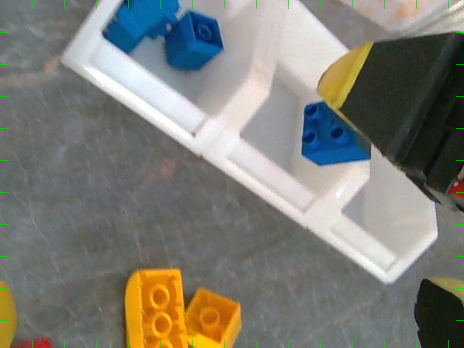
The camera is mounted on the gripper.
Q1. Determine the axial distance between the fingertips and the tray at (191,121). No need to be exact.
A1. 21 cm

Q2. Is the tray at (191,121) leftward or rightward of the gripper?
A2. left

